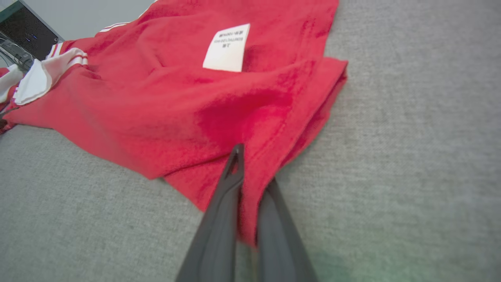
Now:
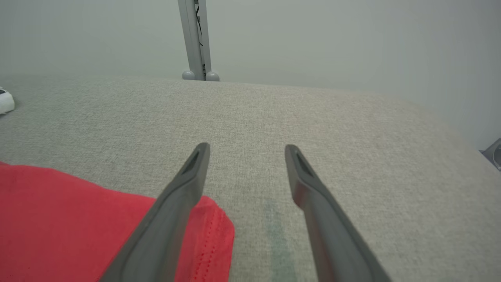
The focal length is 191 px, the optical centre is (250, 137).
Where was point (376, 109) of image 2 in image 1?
out of view
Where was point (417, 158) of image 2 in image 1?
out of view
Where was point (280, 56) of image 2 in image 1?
out of view
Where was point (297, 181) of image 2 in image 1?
on the gripper
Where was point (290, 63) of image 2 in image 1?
out of view
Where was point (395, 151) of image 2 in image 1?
out of view
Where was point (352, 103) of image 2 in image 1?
out of view
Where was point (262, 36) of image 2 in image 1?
out of view
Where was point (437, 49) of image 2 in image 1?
out of view
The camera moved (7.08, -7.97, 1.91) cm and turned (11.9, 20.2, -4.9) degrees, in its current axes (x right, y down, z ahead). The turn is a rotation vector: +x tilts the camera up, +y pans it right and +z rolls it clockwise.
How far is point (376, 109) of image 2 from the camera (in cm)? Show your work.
Match in image 1: out of view, so can't triangulate
Estimated depth ≈ 25.0 cm
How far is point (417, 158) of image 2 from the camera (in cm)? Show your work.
Match in image 1: out of view, so can't triangulate
Estimated depth ≈ 18.4 cm
